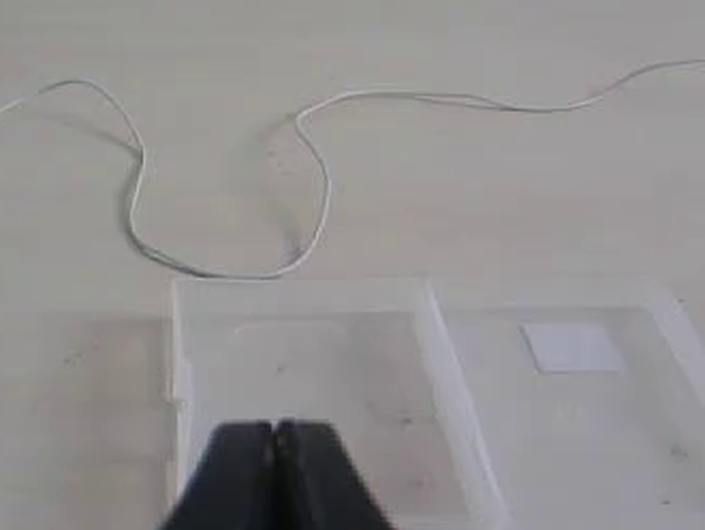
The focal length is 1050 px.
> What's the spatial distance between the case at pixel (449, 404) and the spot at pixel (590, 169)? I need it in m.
~0.175 meters
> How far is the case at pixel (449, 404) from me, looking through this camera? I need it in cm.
~37.1 centimeters
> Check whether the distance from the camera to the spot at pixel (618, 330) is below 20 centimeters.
no
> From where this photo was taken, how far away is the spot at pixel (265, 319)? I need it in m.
~0.397 meters
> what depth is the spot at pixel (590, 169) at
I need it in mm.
~497 millimeters
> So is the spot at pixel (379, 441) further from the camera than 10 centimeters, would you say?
yes
